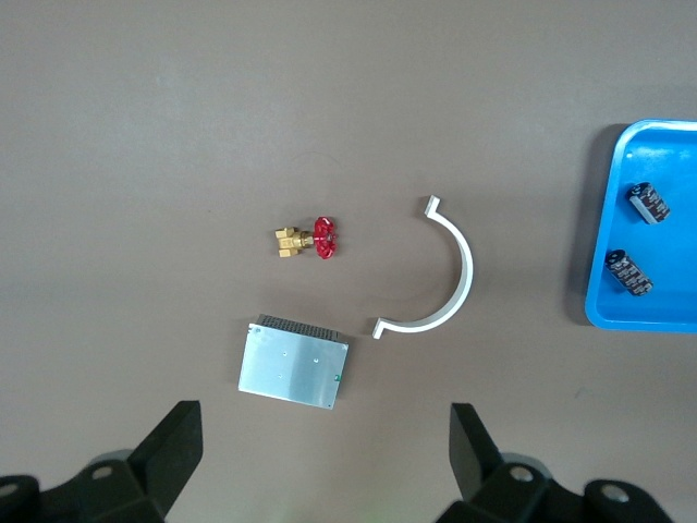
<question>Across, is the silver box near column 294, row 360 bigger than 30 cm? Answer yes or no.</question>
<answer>No</answer>
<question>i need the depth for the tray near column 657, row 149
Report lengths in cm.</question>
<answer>Close to 52.5 cm.</answer>
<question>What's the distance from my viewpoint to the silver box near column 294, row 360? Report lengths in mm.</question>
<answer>I'd say 548 mm.</answer>
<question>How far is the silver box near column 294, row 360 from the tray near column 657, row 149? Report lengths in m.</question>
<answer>approx 0.531 m</answer>
